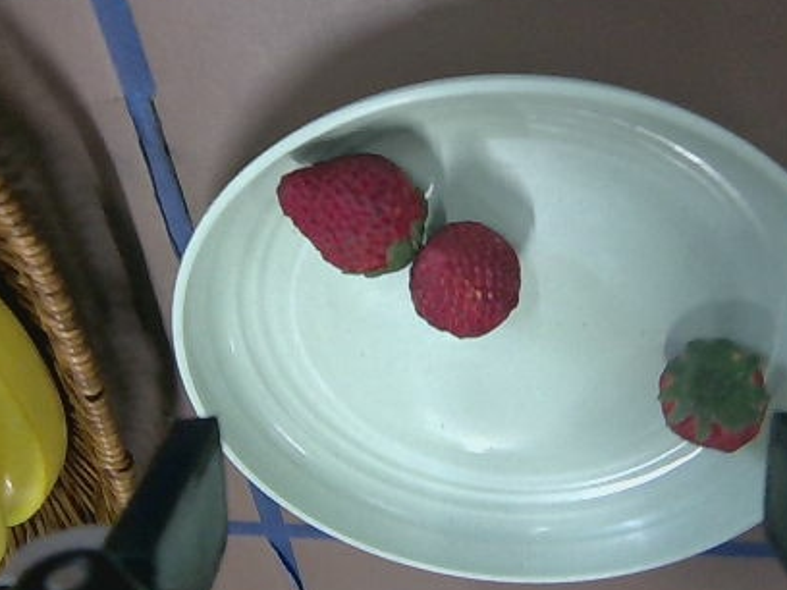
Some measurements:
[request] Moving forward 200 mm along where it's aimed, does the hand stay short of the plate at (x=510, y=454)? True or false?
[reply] False
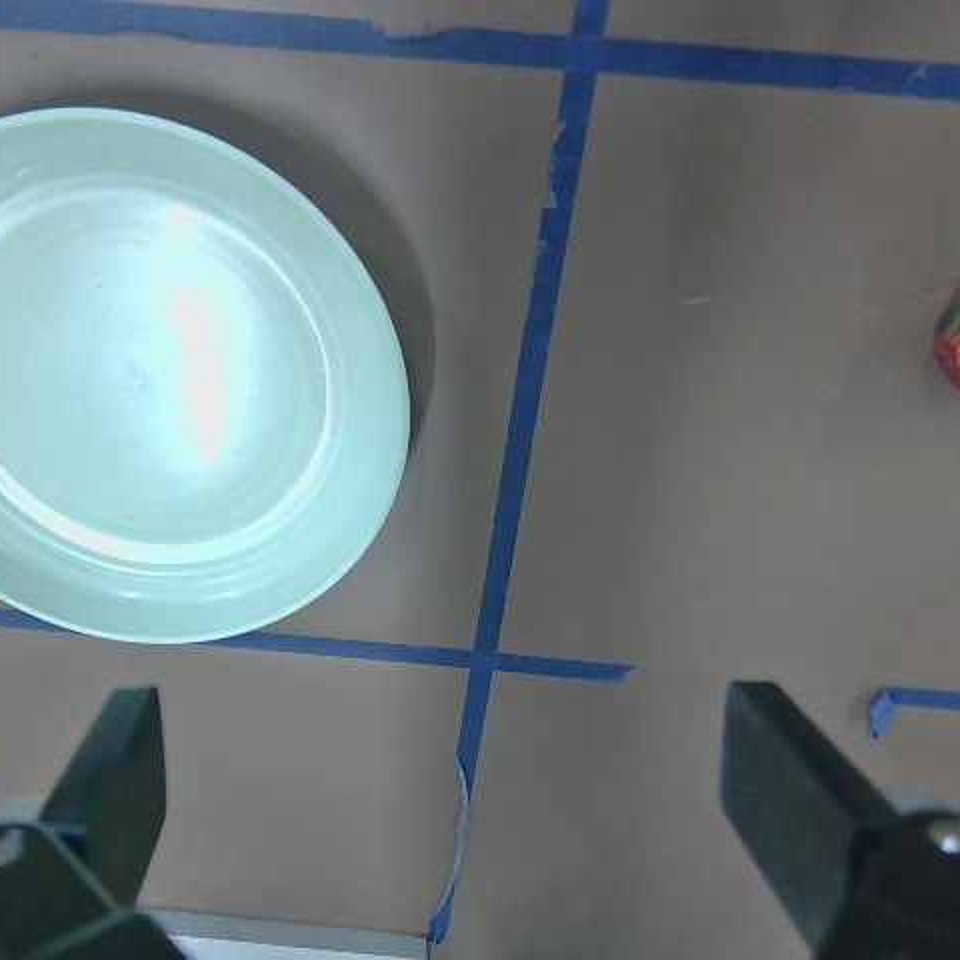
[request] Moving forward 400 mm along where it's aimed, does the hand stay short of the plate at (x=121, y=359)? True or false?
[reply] False
